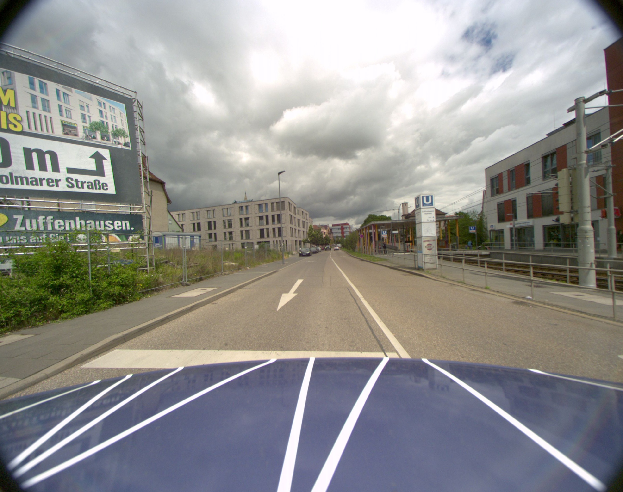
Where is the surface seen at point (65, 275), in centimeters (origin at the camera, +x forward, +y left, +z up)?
(527, 596, -64)

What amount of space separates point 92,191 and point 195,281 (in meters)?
4.57

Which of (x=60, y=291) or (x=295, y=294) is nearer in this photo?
(x=60, y=291)

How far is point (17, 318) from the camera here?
4.22m

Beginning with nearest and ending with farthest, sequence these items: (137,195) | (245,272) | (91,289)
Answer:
(91,289)
(137,195)
(245,272)

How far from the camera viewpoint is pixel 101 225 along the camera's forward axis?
7.43m

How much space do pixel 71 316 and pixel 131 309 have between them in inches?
45.7

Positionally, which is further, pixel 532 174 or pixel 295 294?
pixel 532 174

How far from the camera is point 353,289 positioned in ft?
28.1

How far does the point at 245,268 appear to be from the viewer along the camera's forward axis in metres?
15.2

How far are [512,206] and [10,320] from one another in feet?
135

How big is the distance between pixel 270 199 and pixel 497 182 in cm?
4576

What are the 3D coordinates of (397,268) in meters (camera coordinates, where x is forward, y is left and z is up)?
(14.56, -5.66, -1.31)

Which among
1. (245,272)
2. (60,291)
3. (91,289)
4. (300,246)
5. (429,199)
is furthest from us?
(300,246)

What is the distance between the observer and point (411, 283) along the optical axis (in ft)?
31.4

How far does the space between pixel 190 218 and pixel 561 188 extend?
7332cm

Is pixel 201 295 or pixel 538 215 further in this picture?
pixel 538 215

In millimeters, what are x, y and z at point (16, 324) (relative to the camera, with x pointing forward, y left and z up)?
(4364, 5909, -1517)

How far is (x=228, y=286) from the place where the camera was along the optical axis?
29.9ft

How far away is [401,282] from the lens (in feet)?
32.3

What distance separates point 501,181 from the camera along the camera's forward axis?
100 feet

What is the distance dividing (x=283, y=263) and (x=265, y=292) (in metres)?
14.3

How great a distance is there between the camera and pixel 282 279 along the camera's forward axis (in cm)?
1126
